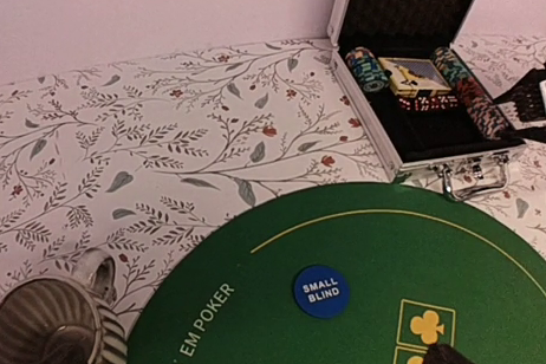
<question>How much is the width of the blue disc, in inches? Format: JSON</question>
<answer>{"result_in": 1.9}</answer>
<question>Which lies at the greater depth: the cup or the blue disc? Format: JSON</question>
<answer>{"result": "blue disc"}</answer>
